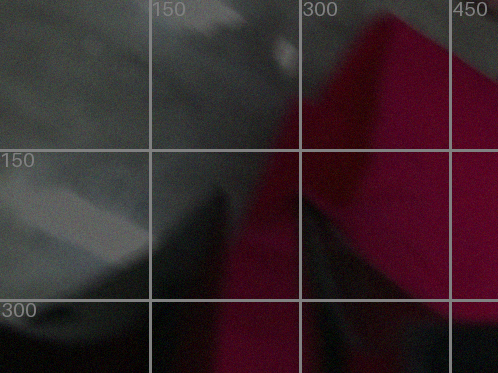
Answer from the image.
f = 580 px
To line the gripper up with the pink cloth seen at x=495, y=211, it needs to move 6.9 centimetres to the right.
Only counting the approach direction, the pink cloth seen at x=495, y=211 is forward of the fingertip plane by 1.4 centimetres.
